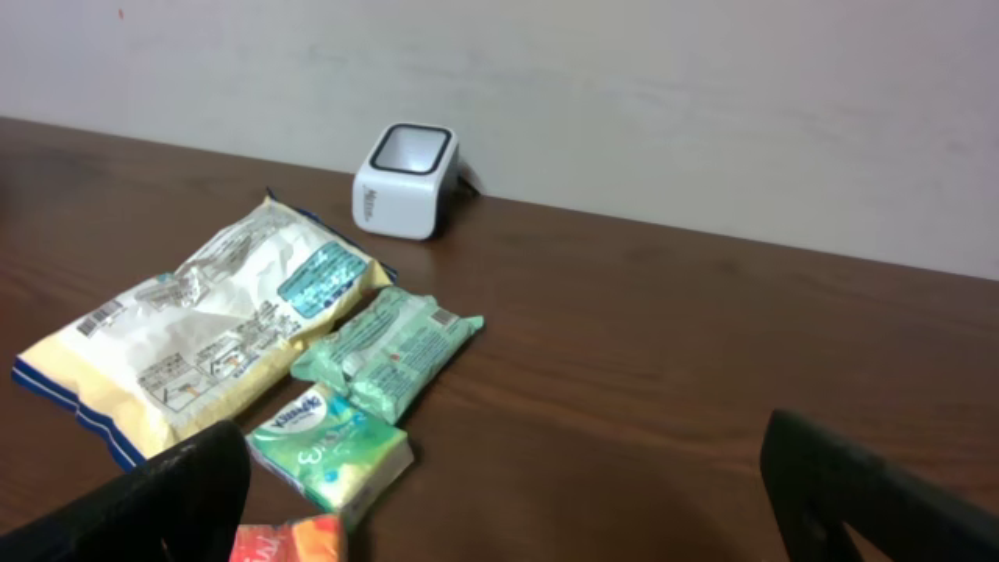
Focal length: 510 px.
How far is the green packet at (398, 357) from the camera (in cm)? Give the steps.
True size ≈ 6.6 cm
Edge pixels: (354, 317), (426, 382)
Apparent size = √((426 - 354)² + (382 - 317)²) = 97 px
Depth = focal length × true size / apparent size = 510 × 6.6 / 97 = 34.7 cm
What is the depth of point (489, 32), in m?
0.53
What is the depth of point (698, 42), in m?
0.49
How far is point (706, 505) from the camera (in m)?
0.27
